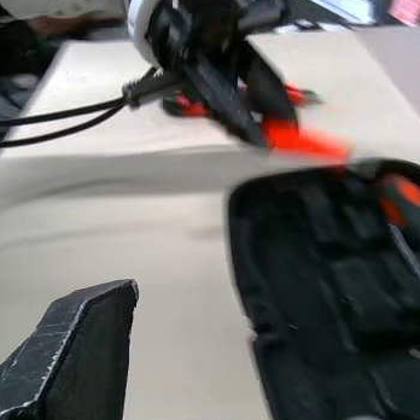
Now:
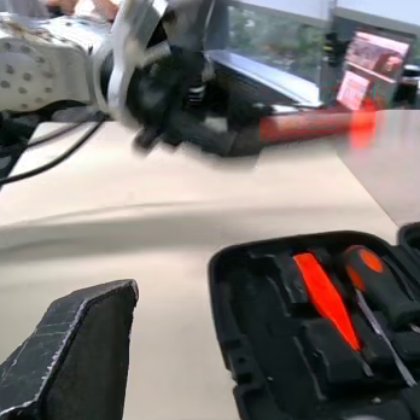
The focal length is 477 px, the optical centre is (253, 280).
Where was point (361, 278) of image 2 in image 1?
[399, 212]
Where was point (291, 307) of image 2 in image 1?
[318, 246]
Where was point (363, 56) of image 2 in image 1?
out of view
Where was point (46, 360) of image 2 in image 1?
on the gripper
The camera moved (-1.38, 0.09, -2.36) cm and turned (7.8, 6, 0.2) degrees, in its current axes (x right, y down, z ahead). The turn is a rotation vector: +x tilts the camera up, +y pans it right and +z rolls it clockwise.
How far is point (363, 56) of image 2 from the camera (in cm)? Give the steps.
Same point in image 1: out of view, so can't triangulate
Estimated depth ≈ 100.3 cm
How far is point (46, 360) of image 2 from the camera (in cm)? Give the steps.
Same point in image 1: it moves with the camera, so can't triangulate
Estimated depth ≈ 6.3 cm
